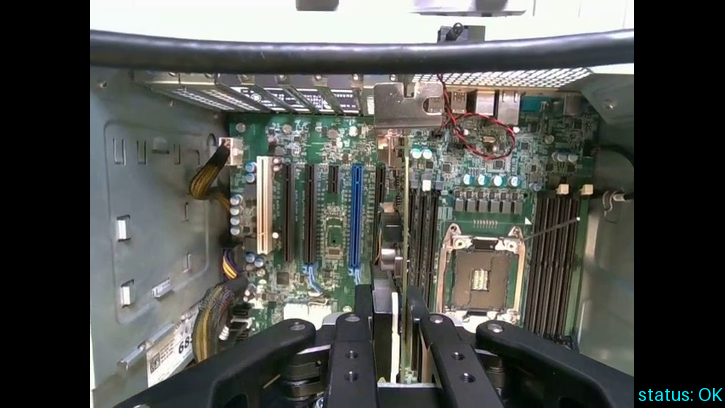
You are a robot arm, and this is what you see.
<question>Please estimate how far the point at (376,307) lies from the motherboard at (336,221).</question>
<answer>0.181 metres</answer>
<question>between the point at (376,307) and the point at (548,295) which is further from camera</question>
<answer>the point at (548,295)</answer>
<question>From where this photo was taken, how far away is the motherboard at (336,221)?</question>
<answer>0.303 metres</answer>
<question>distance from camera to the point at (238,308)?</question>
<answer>0.313 metres</answer>
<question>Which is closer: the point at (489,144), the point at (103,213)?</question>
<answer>the point at (103,213)</answer>
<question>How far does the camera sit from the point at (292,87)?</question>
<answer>0.193 metres</answer>
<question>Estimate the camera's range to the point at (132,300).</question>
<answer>0.193 metres</answer>
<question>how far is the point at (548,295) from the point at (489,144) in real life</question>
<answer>0.150 metres</answer>
